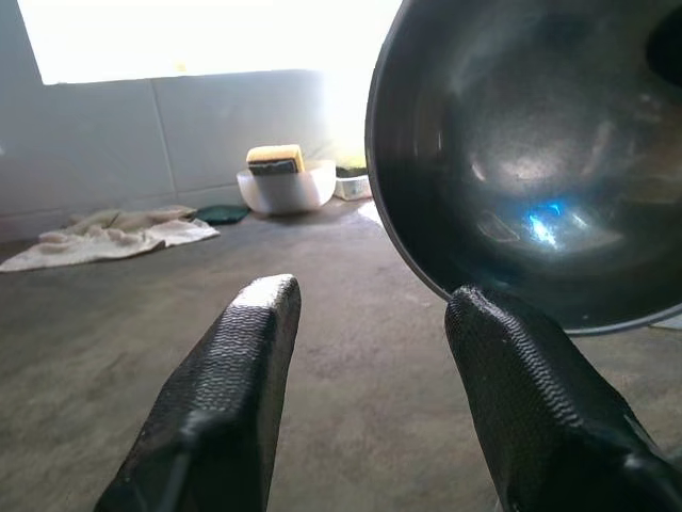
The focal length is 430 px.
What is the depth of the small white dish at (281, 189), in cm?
60.8
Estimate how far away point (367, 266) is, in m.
0.388
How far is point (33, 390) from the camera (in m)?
0.250
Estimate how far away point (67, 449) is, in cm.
20.2
